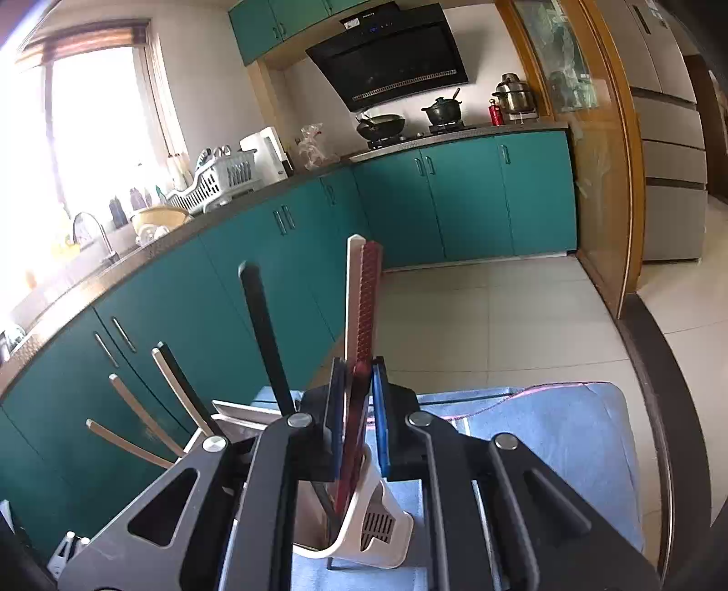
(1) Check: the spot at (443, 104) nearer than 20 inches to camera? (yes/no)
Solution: No
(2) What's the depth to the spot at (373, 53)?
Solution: 50.3 inches
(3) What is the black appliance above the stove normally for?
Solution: Drawing away cooking smoke and fumes
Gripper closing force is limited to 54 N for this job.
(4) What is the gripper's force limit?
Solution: 54 N
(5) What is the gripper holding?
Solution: The gripper's jaws are closed around a bundle of upright chopsticks, including dark red ones.
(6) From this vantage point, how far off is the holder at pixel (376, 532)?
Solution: 6.9 inches
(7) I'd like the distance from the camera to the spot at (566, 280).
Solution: 46.2 inches
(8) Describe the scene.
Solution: A gripper reaches over a white plastic holder with chopsticks, set on a blue cloth-like surface. Behind it is a kitchen with teal cabinets, a dark counter, a stove with pots and a black range hood. A bright window is on the left, and a wood-framed sliding door is on the right.
